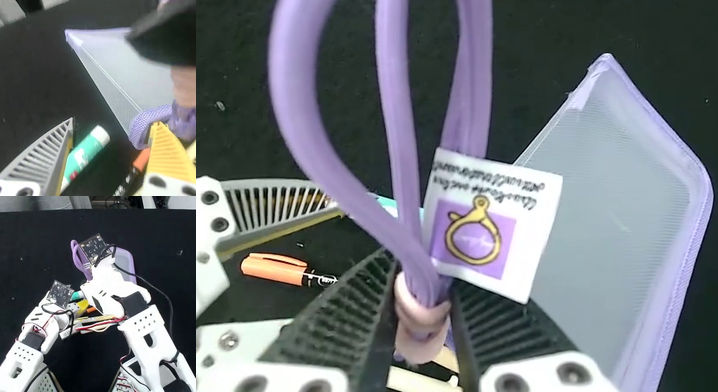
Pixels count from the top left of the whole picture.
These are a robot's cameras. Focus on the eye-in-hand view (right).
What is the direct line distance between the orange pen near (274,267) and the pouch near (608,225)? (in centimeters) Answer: 22.7
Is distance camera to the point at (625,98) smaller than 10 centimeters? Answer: No
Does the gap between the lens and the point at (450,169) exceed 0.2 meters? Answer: No
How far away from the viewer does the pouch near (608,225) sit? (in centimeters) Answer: 27.7
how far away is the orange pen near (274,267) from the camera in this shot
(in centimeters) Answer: 25.5
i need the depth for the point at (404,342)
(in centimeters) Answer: 11.7
